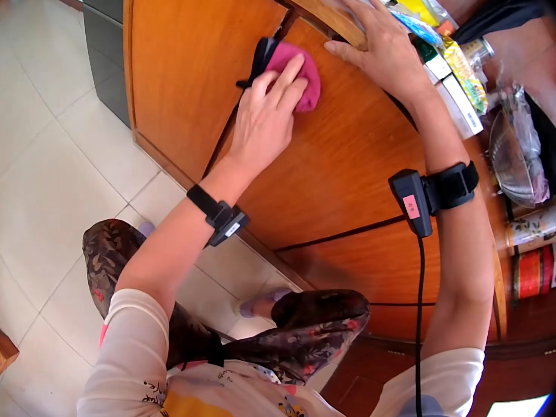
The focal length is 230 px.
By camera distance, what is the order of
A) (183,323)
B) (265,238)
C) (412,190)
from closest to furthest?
(412,190), (183,323), (265,238)

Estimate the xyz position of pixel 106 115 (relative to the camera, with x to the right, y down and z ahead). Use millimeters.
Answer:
(-676, -378, 689)

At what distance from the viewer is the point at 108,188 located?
710 millimetres

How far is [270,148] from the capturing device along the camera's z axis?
0.29 m

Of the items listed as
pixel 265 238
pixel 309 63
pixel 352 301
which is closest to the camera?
pixel 309 63

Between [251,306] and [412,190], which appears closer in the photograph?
[412,190]

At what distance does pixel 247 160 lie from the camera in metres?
0.29

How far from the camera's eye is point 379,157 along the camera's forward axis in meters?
0.31

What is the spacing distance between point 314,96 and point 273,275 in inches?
30.61

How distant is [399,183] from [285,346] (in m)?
0.47

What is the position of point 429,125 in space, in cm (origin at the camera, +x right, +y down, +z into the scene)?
(13.9, -7.2, 16.7)

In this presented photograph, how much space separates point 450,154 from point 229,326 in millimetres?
865

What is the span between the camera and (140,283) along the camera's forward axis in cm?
23.2

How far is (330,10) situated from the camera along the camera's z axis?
18.0 cm

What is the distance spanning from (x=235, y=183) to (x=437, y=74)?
0.43 metres

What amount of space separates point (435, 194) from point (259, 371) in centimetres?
44.2

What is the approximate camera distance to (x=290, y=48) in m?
0.24

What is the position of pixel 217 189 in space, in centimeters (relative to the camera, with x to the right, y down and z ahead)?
(-7.6, -2.4, 28.6)

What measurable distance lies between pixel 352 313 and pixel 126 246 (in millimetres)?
509

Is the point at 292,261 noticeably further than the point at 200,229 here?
Yes

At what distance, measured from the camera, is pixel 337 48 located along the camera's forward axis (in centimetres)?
21.0

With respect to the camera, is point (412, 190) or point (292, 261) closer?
point (412, 190)

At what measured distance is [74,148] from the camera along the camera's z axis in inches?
25.13
